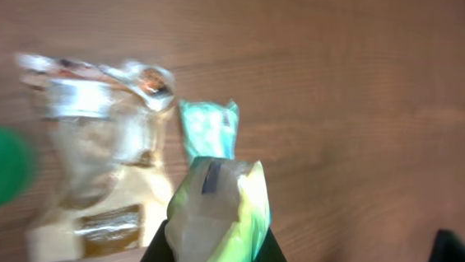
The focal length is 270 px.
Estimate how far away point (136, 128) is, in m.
0.31
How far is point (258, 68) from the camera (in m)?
0.41
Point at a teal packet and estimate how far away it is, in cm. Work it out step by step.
Pixel: (209, 119)
Edges: (183, 132), (236, 132)
Span in the image = 236 − 183 = 53 px
Real span ≈ 7.1 cm
Distance = focal length × real span / span in the image = 270 × 7.1 / 53 = 36.2 cm
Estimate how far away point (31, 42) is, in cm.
28.7
